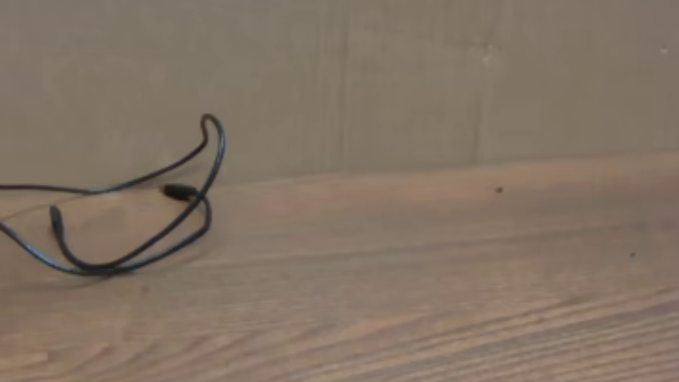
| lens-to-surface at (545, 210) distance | 57 centimetres |
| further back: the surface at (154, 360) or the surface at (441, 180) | the surface at (441, 180) |
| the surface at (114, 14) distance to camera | 54 centimetres |
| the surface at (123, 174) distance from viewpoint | 59 centimetres |
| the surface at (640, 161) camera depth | 69 centimetres |
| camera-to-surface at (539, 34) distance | 64 centimetres |
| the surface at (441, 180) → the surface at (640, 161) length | 23 centimetres |
